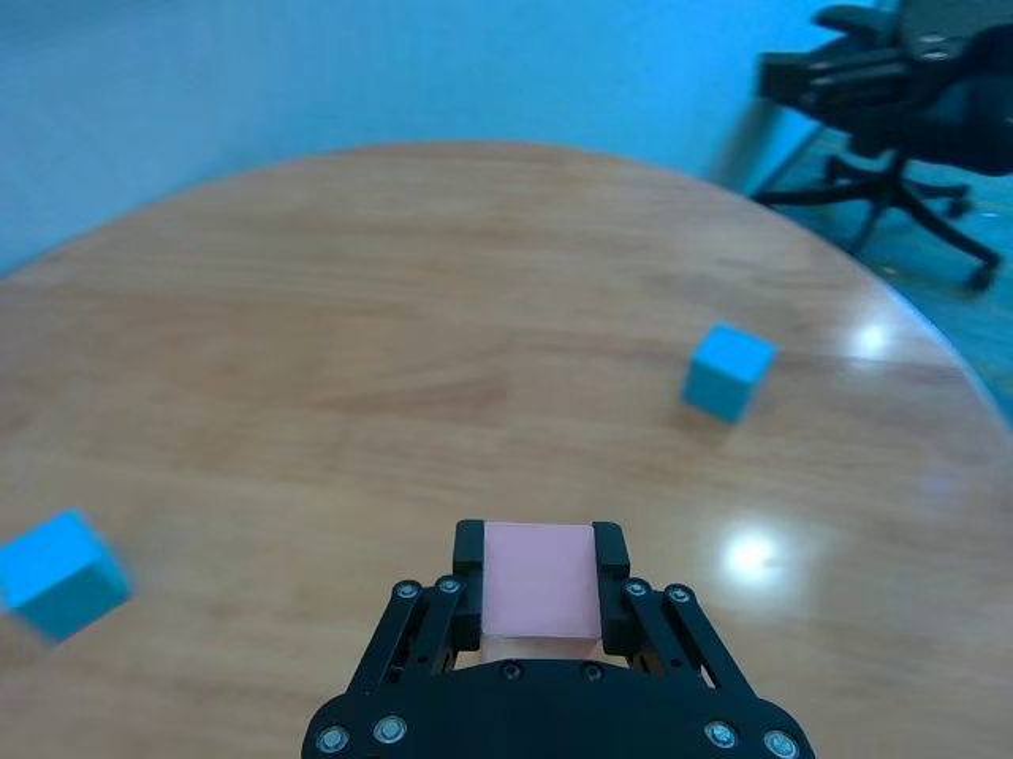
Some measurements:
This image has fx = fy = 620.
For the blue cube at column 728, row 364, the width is 3.1 cm.
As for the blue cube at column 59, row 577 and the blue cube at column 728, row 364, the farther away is the blue cube at column 728, row 364.
